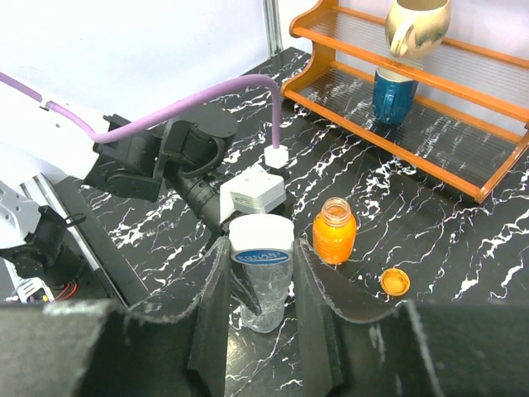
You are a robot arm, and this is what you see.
**Question:** If the camera image is displayed rotated a half-turn, which side, left or right, would the bottle @ 335,223 be on relative to the blue label @ 252,256?
**Answer:** left

**Question:** If a sheet were pulled sideways across the picture so it covered the blue label @ 252,256 before the orange cap @ 393,280, which side would it come from, left or right?
**Answer:** left

